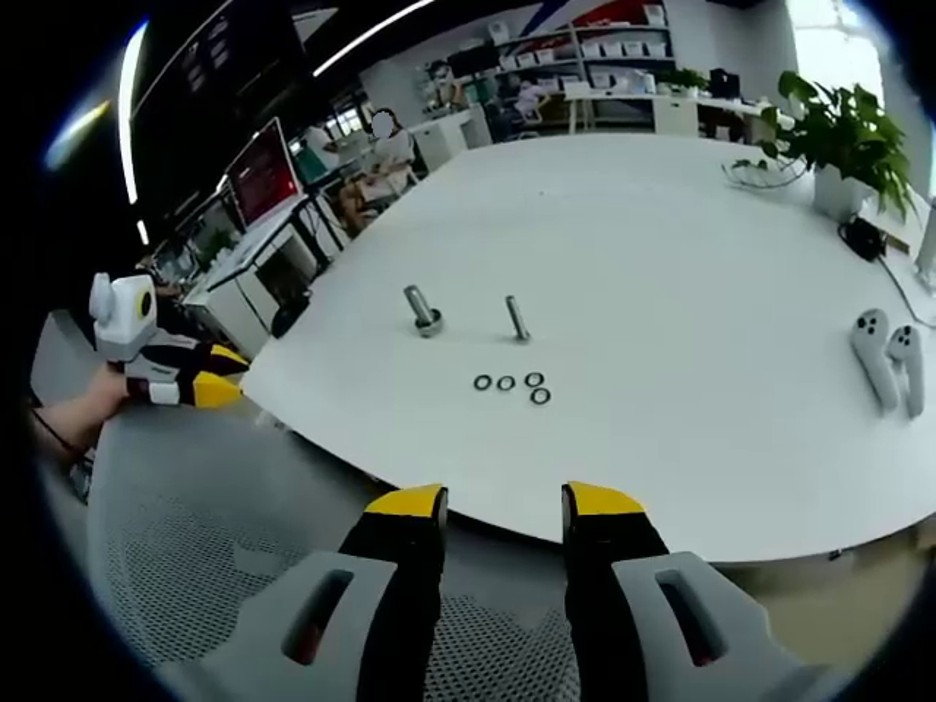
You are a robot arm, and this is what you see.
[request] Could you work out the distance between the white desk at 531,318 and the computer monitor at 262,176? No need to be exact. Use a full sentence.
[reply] The direct distance between the white desk at 531,318 and the computer monitor at 262,176 works out to 835 mm.
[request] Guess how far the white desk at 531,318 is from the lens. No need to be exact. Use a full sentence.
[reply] The white desk at 531,318 lies at roughly 357 mm from the camera.
